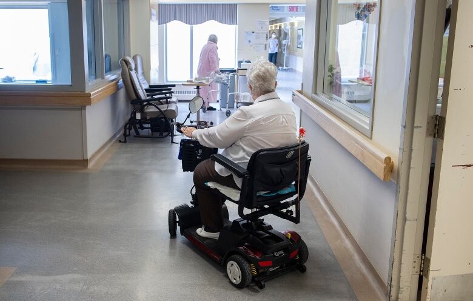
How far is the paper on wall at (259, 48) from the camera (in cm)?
1038.3
